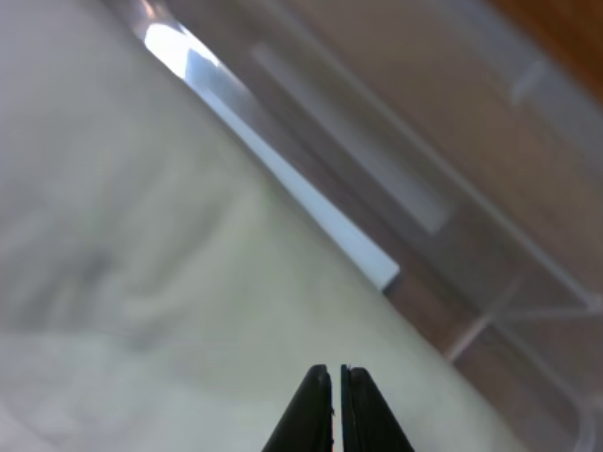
(1) How far away from the viewer does the spot at pixel x=592, y=221 sit?
a) 29.5 cm
b) 20.9 cm
Solution: b)
(2) How far away from the viewer does the spot at pixel x=371, y=110 sit?
a) 47.1 cm
b) 21.9 cm
c) 4.7 cm
d) 10.2 cm
Solution: b)
(3) How far away from the viewer does the spot at pixel x=529, y=415 sit?
a) 19.9 cm
b) 43.5 cm
c) 13.4 cm
d) 29.4 cm
Solution: a)
(4) How far away from the viewer does the spot at pixel x=327, y=164 sit?
a) 21.5 cm
b) 11.2 cm
c) 41.3 cm
Solution: a)
(5) How far away from the viewer does the spot at pixel x=460, y=289 sit?
a) 6.3 cm
b) 11.4 cm
c) 20.8 cm
Solution: c)
